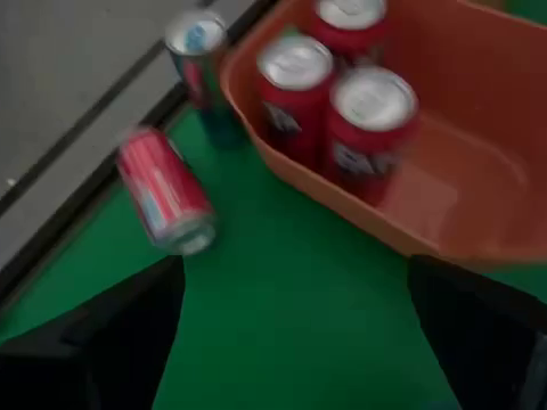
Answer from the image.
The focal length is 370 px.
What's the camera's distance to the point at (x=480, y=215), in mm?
roughly 349 mm
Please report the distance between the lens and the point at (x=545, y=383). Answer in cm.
roughly 6.3 cm
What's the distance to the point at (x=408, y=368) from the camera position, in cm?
roughly 30.3 cm
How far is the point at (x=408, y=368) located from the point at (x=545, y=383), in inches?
roughly 10.6 in
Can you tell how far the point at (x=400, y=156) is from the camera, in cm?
roughly 29.3 cm
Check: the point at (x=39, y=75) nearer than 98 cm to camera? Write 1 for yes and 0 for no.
0
